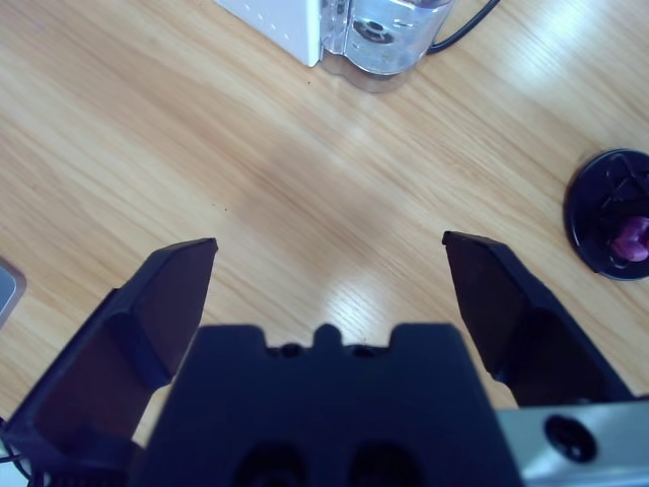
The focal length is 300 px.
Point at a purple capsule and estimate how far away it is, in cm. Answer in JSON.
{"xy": [629, 238], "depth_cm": 21.5}
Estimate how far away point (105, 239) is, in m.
0.235
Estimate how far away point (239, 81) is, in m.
0.240
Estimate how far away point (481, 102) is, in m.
0.248
